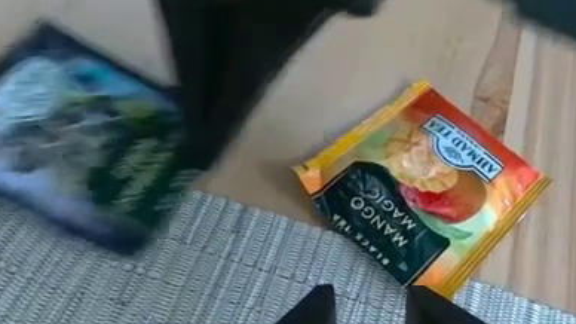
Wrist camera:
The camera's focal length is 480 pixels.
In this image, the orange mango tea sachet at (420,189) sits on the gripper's right.
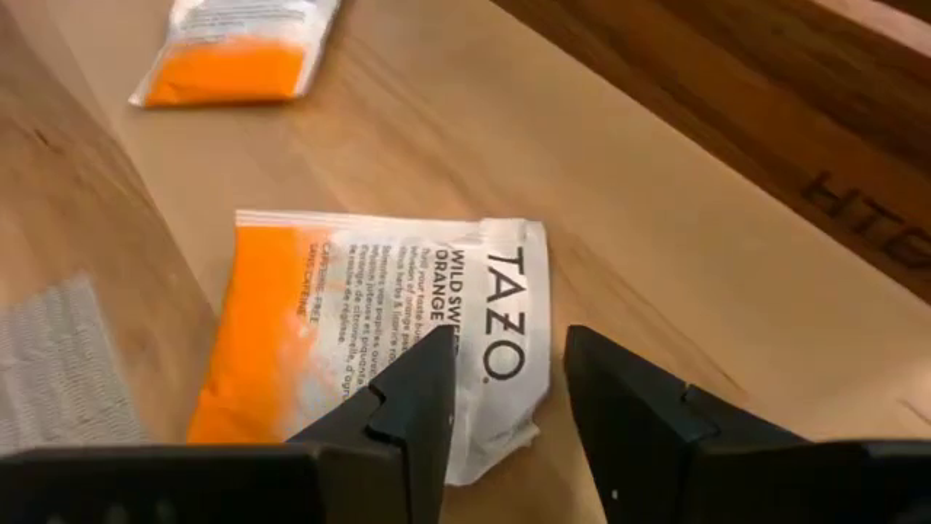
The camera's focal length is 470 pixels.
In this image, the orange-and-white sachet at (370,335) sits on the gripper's left.
